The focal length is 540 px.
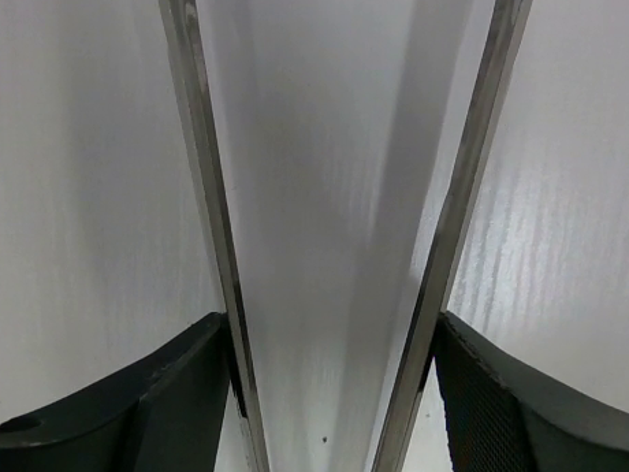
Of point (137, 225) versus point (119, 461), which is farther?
point (137, 225)

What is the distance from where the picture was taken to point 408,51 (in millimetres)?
136

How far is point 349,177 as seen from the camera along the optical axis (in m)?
0.143

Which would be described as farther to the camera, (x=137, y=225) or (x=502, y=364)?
(x=137, y=225)

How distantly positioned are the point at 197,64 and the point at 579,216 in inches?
4.36

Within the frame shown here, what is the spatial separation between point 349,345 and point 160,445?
2.87 inches

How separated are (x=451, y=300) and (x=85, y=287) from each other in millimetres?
102

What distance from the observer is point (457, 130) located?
0.464 feet

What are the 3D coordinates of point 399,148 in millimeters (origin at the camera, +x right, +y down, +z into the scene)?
(23, -23, 142)

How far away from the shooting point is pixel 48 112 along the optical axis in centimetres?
13.5

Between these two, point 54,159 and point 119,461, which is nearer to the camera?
point 119,461

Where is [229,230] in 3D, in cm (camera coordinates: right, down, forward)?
(-2.3, -0.1, 14.4)

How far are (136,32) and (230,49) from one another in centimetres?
2.3

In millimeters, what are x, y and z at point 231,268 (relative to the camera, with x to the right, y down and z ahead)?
(-23, 9, 146)

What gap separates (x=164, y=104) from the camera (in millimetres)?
136

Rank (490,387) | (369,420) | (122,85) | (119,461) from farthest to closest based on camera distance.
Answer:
(369,420) > (122,85) > (490,387) > (119,461)

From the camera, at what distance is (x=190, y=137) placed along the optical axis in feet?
0.453

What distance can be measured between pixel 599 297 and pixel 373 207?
73 millimetres

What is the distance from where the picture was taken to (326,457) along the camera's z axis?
0.161 metres

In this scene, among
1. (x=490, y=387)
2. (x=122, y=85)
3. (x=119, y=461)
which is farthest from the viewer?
(x=122, y=85)

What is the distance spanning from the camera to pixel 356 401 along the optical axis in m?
0.157

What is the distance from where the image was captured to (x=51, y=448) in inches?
2.28

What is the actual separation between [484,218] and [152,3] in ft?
0.333
